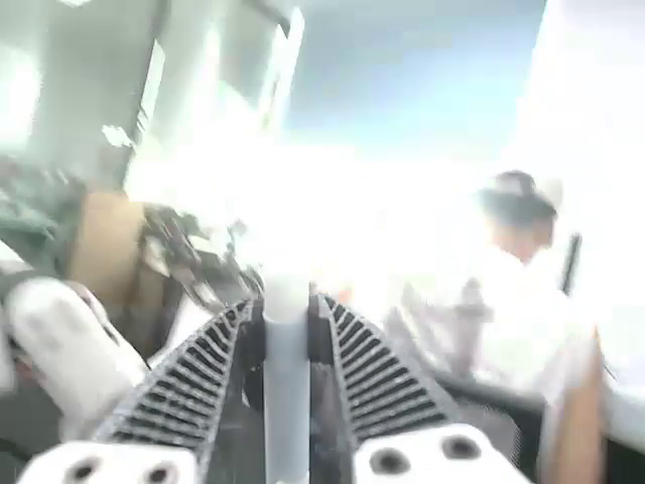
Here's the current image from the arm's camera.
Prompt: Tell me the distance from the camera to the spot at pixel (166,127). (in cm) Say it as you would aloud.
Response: one hundred eighty-eight centimetres

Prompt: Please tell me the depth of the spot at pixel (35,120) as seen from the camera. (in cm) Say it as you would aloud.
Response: one hundred fifty-eight centimetres

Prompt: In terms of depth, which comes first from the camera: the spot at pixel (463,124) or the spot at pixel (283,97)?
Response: the spot at pixel (463,124)

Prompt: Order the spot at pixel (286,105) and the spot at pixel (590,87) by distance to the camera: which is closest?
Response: the spot at pixel (590,87)

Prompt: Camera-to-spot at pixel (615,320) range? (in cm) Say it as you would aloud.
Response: one hundred fifty-one centimetres

